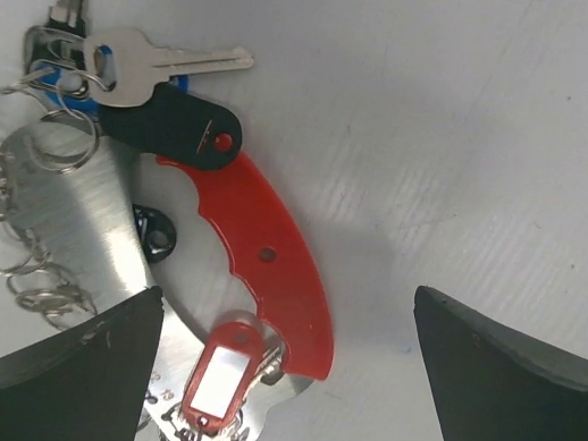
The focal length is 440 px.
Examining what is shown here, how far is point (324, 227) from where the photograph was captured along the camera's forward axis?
0.538ft

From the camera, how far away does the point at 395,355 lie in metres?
0.179

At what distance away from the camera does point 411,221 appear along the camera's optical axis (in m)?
0.165

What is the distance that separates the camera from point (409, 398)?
18.5 cm

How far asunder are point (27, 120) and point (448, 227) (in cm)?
15.3

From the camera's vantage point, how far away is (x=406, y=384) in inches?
7.21

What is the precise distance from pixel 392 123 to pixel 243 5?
0.203ft

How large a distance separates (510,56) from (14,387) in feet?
0.545

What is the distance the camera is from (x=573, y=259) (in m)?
0.172

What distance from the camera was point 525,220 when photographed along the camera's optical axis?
0.548 ft

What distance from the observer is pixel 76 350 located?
9.0 centimetres

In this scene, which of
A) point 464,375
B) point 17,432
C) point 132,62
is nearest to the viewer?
point 17,432

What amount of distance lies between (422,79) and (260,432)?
0.508 ft

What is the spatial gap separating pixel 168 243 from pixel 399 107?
0.095 meters

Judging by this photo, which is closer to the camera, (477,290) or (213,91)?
(213,91)

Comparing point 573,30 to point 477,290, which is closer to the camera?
point 573,30

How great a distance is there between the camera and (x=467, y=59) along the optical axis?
0.151 metres

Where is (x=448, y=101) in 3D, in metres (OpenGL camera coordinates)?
(0.053, 0.041, -0.155)

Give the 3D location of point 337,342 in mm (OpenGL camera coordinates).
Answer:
(18, -50, -176)

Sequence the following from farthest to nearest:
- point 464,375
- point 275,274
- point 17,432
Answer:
point 275,274 → point 464,375 → point 17,432

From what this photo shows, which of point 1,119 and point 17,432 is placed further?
point 1,119

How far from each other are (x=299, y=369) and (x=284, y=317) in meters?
0.024

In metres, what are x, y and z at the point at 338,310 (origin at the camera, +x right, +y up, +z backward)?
(0.018, -0.035, -0.173)
